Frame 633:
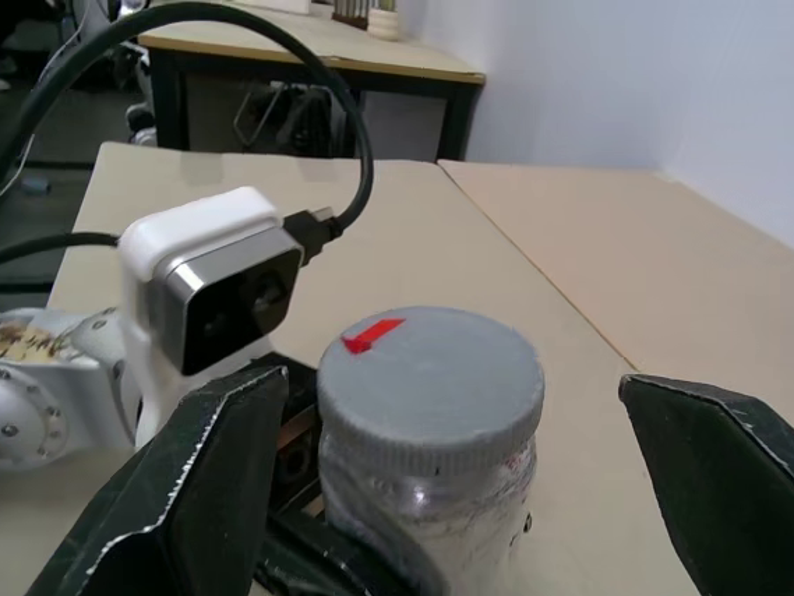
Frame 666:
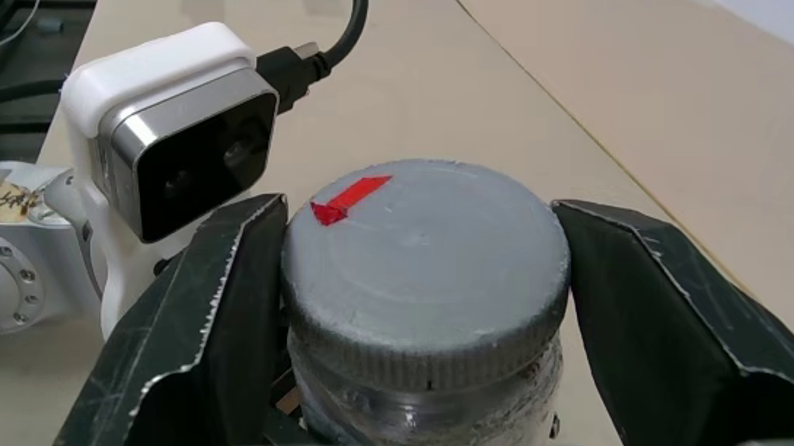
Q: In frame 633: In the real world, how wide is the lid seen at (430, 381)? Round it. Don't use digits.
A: Five centimetres
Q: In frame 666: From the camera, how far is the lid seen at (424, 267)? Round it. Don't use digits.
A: Eight centimetres
